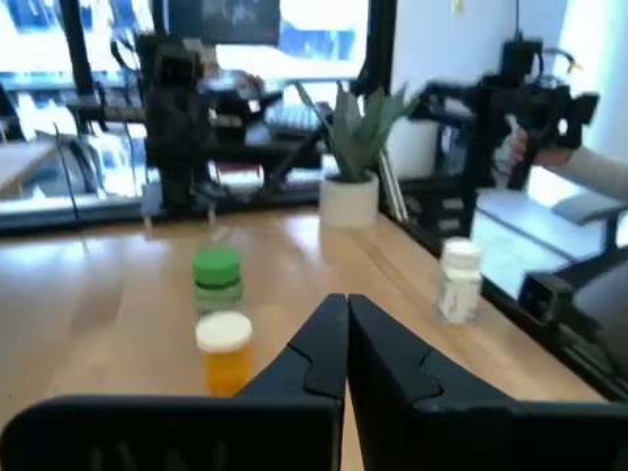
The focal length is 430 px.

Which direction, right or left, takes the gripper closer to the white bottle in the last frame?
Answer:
right
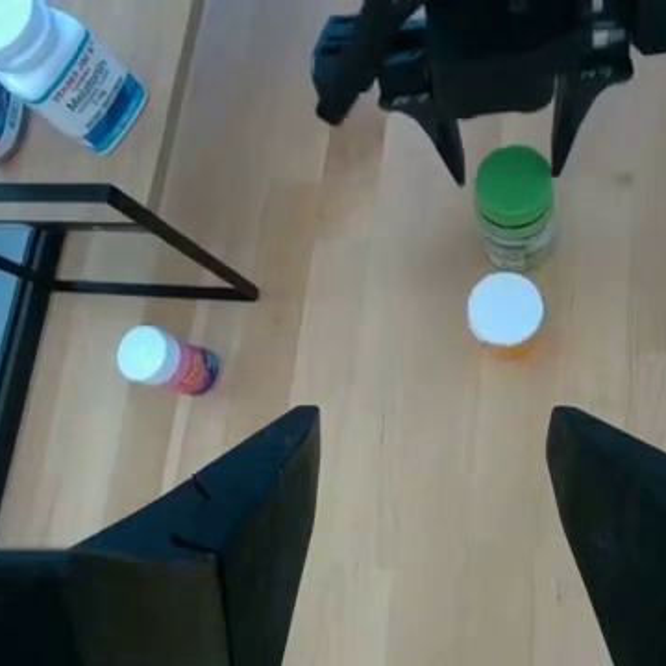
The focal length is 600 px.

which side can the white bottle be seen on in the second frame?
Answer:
left
